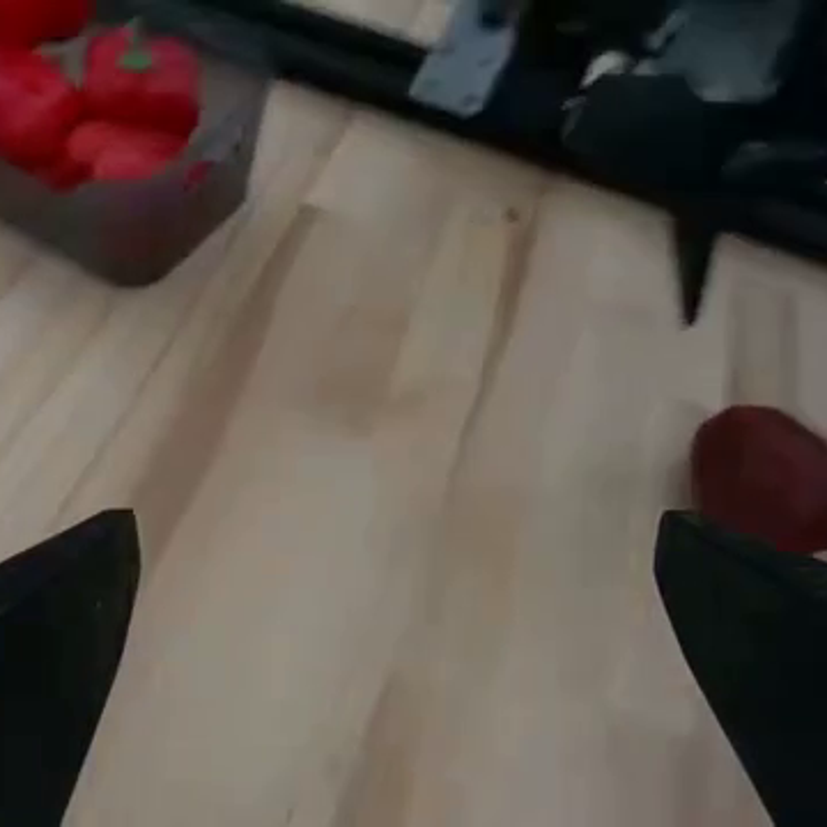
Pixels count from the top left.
Input: Splitting the image with a vertical line between the fruit seen at (x=777, y=492) and the red pepper seen at (x=143, y=70), is the red pepper seen at (x=143, y=70) in the right or left part?
Output: left
Input: If this photo were rotated 90 degrees counterclockwise, would the fruit seen at (x=777, y=492) be above or below the red pepper seen at (x=143, y=70)?
Output: above
Input: With pixel rows counted downward from the top edge, which has the smaller row number, the fruit seen at (x=777, y=492) or the red pepper seen at (x=143, y=70)?
Output: the red pepper
